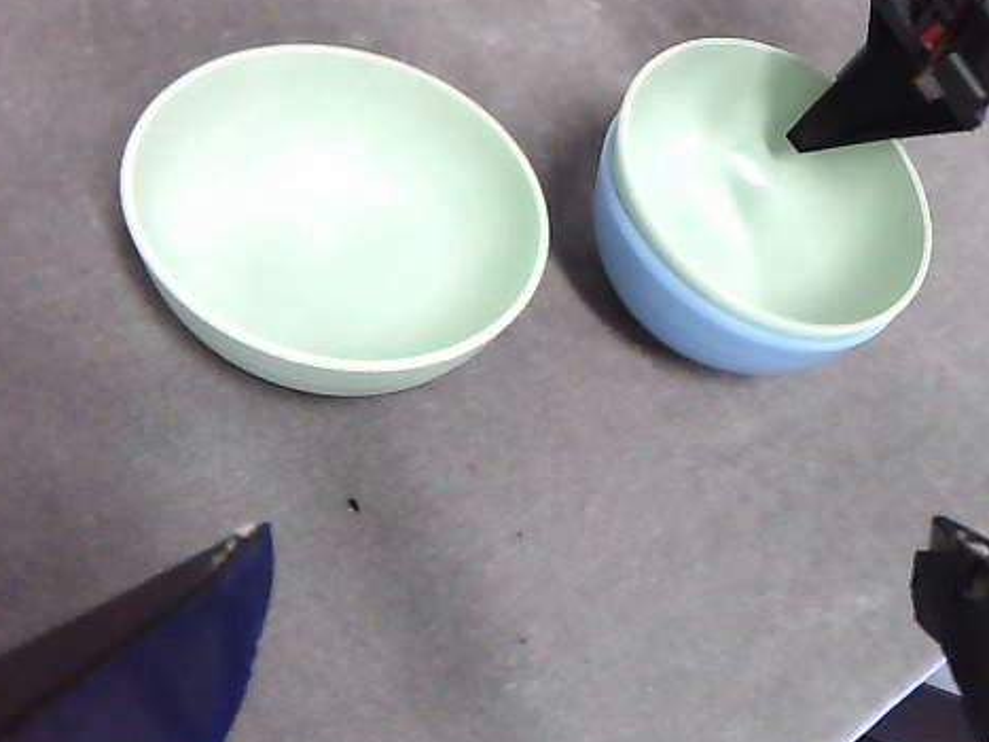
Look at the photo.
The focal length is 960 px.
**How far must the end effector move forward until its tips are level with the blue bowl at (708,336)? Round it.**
About 9 inches.

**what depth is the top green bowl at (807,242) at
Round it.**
About 17 inches.

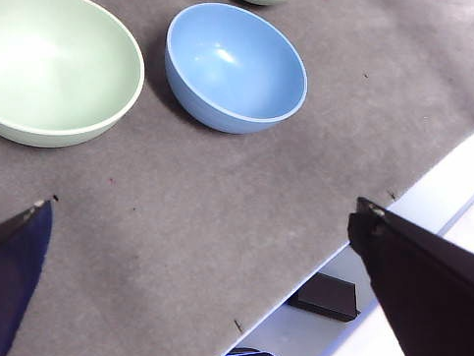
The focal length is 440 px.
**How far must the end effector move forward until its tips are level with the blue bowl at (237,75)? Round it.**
About 13 inches.

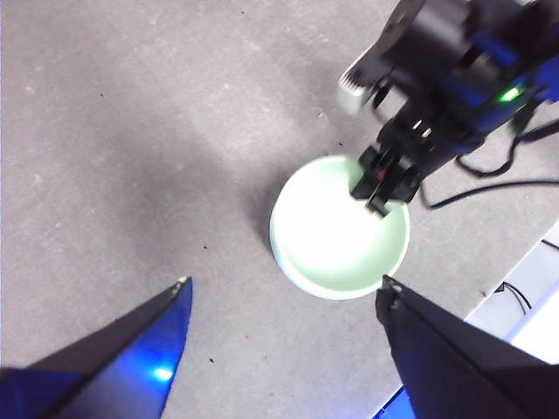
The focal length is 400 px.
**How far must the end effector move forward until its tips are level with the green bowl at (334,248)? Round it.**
About 12 inches.

